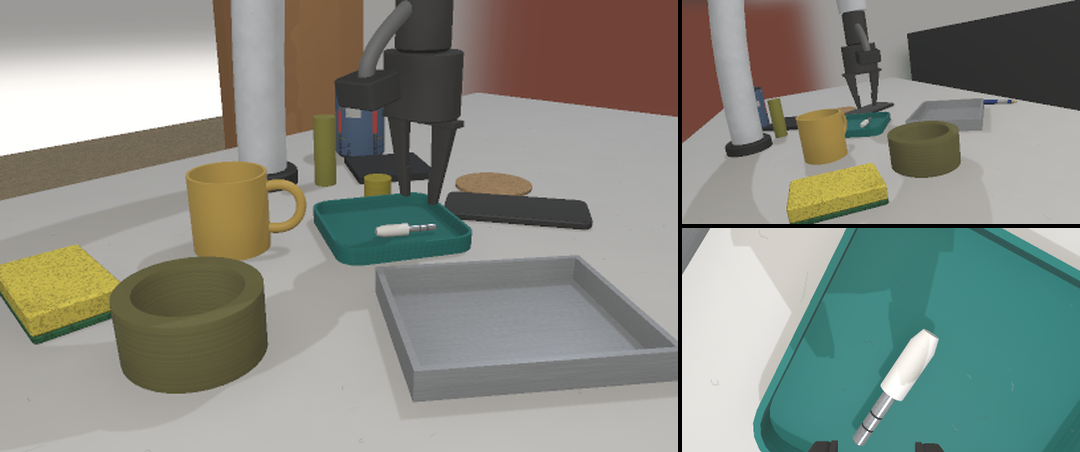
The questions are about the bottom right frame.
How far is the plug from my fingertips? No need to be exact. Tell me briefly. Distance from the claw tips to the plug is estimated at 3 cm.
